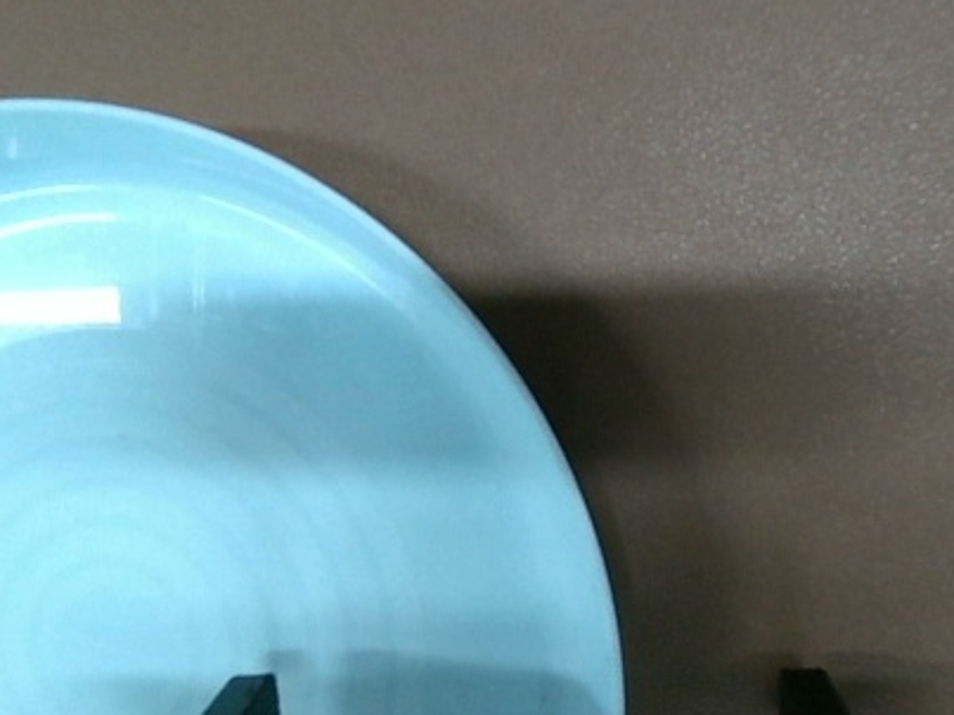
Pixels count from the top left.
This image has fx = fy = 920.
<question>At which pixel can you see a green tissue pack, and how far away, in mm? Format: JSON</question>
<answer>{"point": null, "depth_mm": null}</answer>
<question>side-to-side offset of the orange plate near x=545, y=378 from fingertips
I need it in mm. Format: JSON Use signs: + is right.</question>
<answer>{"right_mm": null}</answer>
